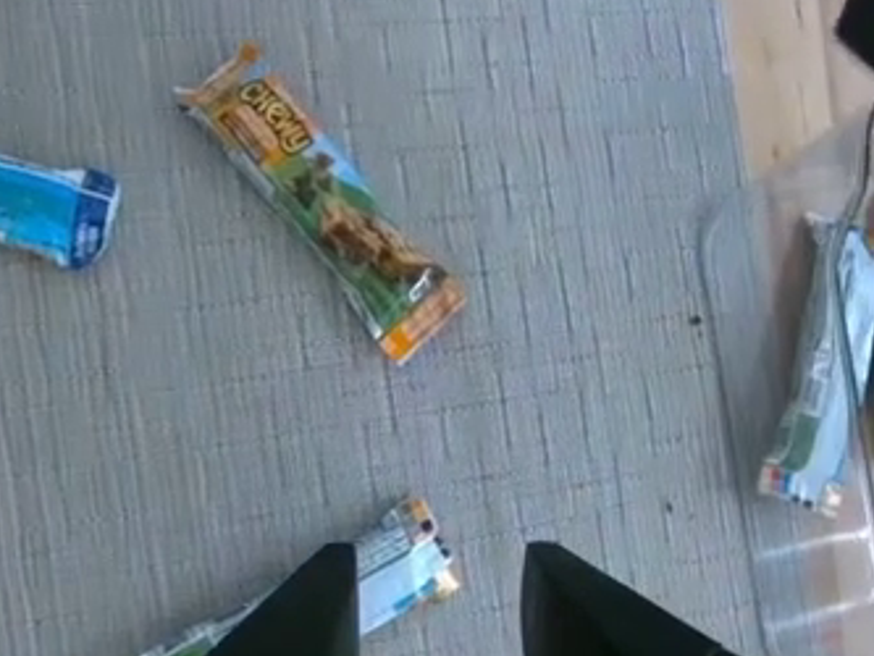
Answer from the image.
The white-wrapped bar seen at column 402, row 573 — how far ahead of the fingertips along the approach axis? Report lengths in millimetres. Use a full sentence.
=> Counting only the direction the gripper points, the white-wrapped bar seen at column 402, row 573 is ahead of the jaw tips by 198 millimetres.
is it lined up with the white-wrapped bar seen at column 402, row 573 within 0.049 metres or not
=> no
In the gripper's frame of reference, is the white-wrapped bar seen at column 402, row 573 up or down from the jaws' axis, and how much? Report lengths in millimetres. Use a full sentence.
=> The up/down move of the end effector in its own frame that lines it up with the white-wrapped bar seen at column 402, row 573 is 115 millimetres down.
